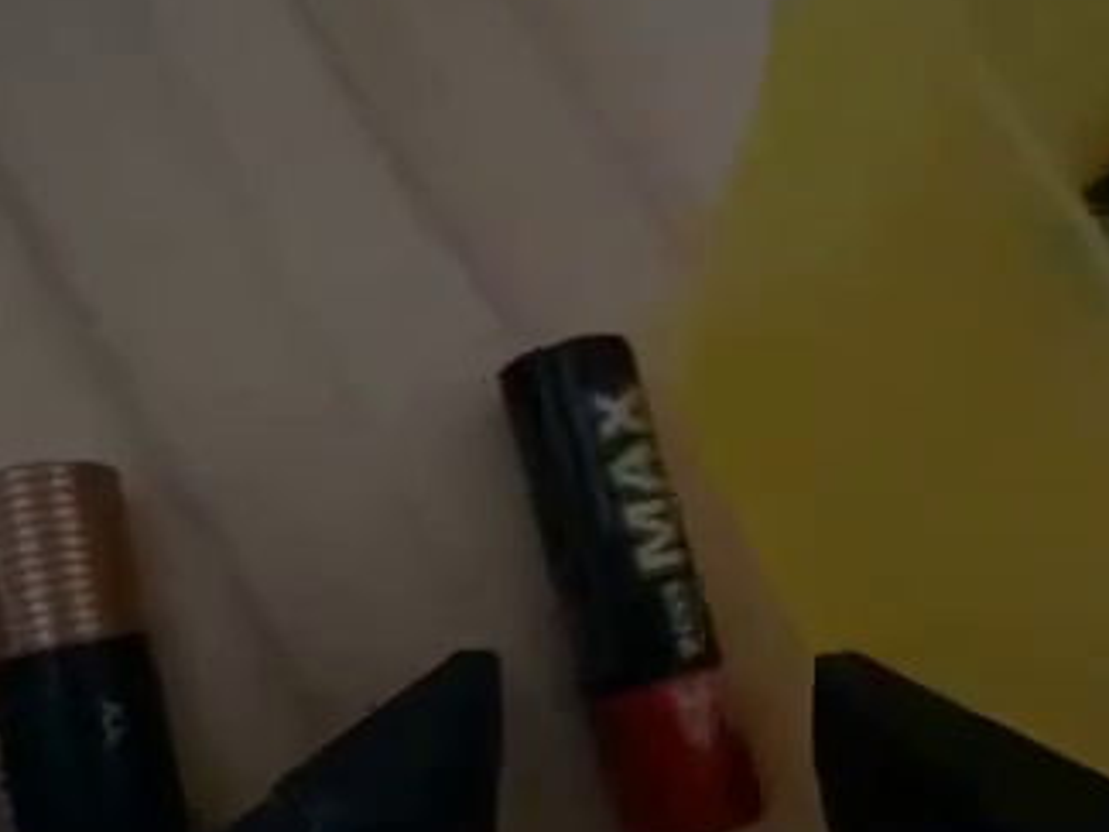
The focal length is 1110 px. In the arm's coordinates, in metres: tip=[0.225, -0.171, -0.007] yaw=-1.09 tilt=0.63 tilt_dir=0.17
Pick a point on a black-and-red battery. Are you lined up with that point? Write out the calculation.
Black-and-red battery: pixel (628, 590)
Going straight down, the gripper lands at: (659, 700)
Error right in the picture ≈ -0.004 m
Error up in the picture ≈ 0.010 m
Picture right, in the arm's axes = (cos(yaw), sin(yaw)) = (cos(-1.09), sin(-1.09)) = (0.462, -0.887)
Picture up, in the arm's axes = (-sin(yaw), cos(yaw)) = (0.887, 0.462)
Move = error right × picture right + error up × picture up = -0.004 × (0.462, -0.887) + 0.010 × (0.887, 0.462) = (0.007, 0.008) m
New position = tip + move = (0.225, -0.171) + (0.007, 0.008) = (0.232, -0.163) m
Distance to move = √(0.007² + 0.008²) = 0.011 m
Lined up (within 0.02 m)? 0.011 < 0.02, so yes
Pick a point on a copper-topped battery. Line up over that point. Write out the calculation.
Copper-topped battery: pixel (66, 662)
Going straight down, the gripper lands at: (659, 700)
Error right in the picture ≈ -0.053 m
Error up in the picture ≈ 0.002 m
Picture right, in the arm's axes = (cos(yaw), sin(yaw)) = (cos(-1.09), sin(-1.09)) = (0.462, -0.887)
Picture up, in the arm's axes = (-sin(yaw), cos(yaw)) = (0.887, 0.462)
Move = error right × picture right + error up × picture up = -0.053 × (0.462, -0.887) + 0.002 × (0.887, 0.462) = (-0.023, 0.048) m
New position = tip + move = (0.225, -0.171) + (-0.023, 0.048) = (0.202, -0.123) m
Distance to move = √((-0.023)² + 0.048²) = 0.053 m
Lined up to begin with (within 0.02 m)? 0.053 ≥ 0.02, so no
